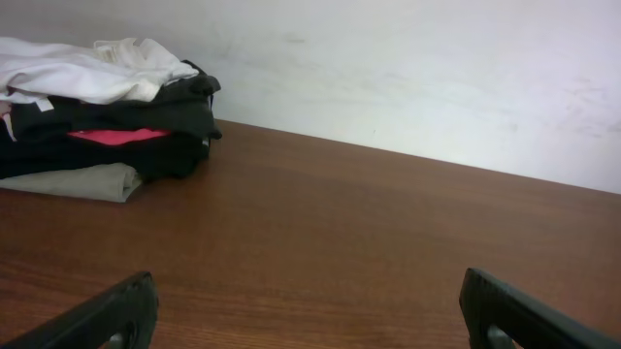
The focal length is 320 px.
[request] How far back from the lens is the surface at <504, 222>, in mm?
[reply] About 485 mm from the camera.
[request] What's the camera depth reading for the surface at <182, 45>, in mm?
[reply] Approximately 554 mm.
[request] How far off is the surface at <592, 43> from whoever took this picture, in mm?
[reply] It's 534 mm away.
[request] How far back from the lens is the surface at <417, 58>, in mm?
[reply] Roughly 555 mm from the viewpoint.
[request] Can you tell how far the surface at <300, 203> is from the camera, in mm?
[reply] 431 mm or so.
[request] The surface at <523, 279> is how far from the camera, in mm?
[reply] 379 mm, roughly.
[request] Give me the range from the camera to the surface at <173, 223>. (Unit: mm)
[reply] I'd estimate 352 mm.
